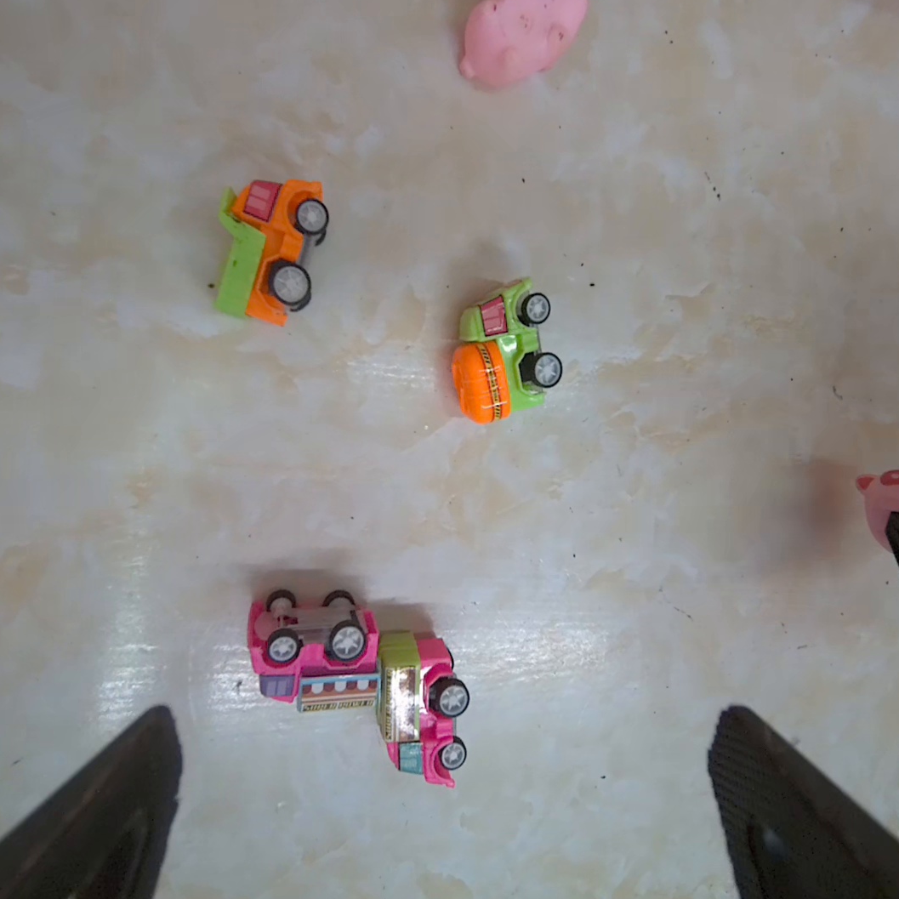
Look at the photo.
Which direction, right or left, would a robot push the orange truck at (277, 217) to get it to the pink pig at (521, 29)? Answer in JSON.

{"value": "right"}

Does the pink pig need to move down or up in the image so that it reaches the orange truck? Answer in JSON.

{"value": "down"}

